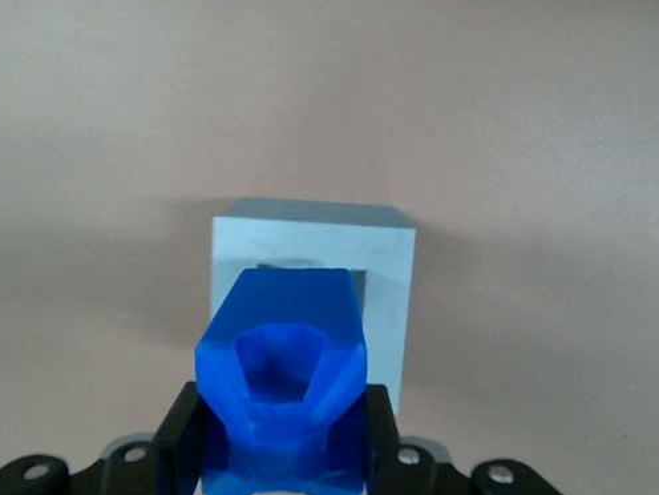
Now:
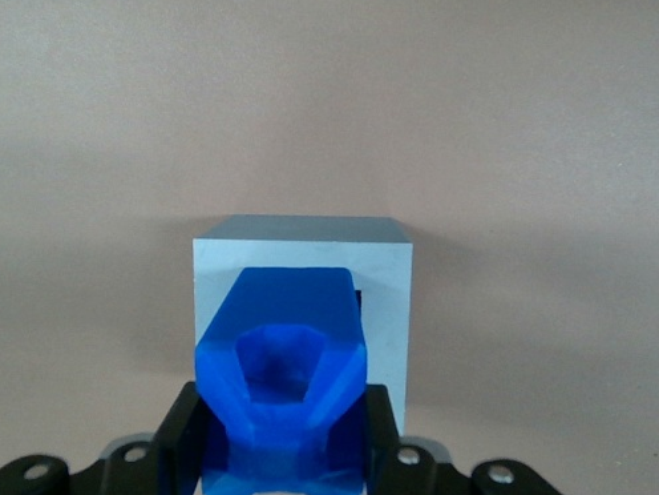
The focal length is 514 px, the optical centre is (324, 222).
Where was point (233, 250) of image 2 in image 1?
[252, 227]
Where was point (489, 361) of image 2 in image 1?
[477, 344]
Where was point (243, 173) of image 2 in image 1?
[256, 158]
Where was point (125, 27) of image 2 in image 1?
[149, 13]
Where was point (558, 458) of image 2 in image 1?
[537, 437]
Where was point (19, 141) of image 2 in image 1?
[41, 118]
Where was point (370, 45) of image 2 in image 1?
[380, 44]
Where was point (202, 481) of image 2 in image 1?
on the gripper
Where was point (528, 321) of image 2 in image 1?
[515, 308]
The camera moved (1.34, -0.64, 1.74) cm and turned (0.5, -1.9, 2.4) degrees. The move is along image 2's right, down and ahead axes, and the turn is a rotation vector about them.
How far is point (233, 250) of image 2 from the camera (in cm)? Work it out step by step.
In image 1: (252, 227)
Lens distortion: small
Corrected for the turn = (252, 227) rotated by (-0.5, 1.9, -2.4) degrees = (270, 234)
Shift in x = 270 - 233 = 37 px
Pixels from centre = 270 - 324 = -54 px
Depth = (focal length · move right - pixels from centre · move ahead) / shift = (514 · 1.34 - (-54) · 1.74) / 37 = (688.76 - (-93.96)) / 37 = 782.72 / 37 = 21.2 cm
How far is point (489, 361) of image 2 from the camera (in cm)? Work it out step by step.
In image 1: (477, 344)
Lens distortion: small
Corrected for the turn = (477, 344) rotated by (-0.5, 1.9, -2.4) degrees = (501, 343)
Shift in y = 343 - 361 = -18 px
Pixels from centre = 343 - 222 = 121 px
Depth = (focal length · move down - pixels from centre · move ahead) / shift = (514 · (-0.64) - 121 · 1.74) / (-18) = (-328.96 - 210.54) / (-18) = -539.5 / (-18) = 30.0 cm
